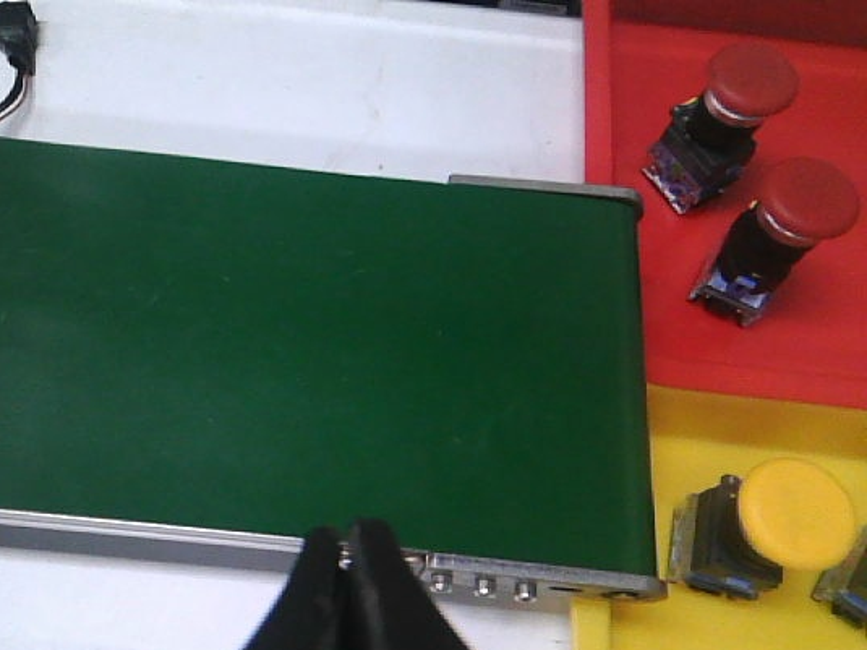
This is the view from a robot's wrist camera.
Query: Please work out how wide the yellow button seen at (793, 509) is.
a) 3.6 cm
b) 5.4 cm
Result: a
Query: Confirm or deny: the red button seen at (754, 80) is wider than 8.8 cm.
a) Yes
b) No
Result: b
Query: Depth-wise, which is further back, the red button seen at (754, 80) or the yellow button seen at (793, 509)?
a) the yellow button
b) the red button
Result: b
